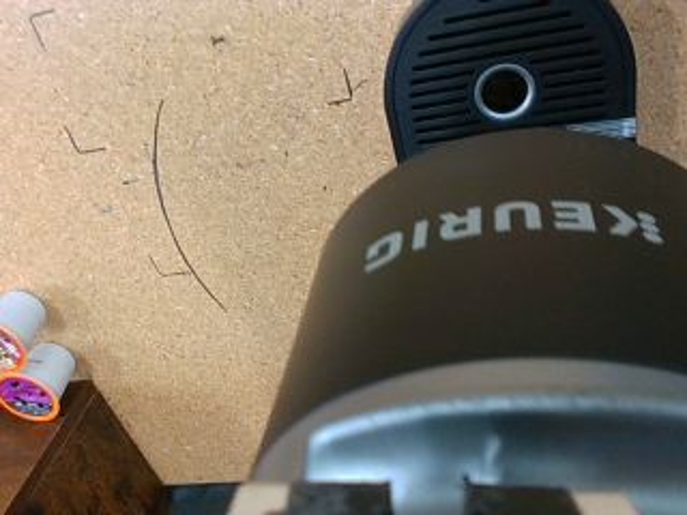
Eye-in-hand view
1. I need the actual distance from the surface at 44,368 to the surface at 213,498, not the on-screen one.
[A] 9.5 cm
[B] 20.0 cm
B
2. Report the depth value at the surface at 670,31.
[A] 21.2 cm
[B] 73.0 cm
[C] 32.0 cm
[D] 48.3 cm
C
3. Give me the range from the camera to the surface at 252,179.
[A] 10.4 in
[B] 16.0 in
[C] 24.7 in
B
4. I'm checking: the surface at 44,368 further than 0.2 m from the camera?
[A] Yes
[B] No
A
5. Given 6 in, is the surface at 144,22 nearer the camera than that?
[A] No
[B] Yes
A
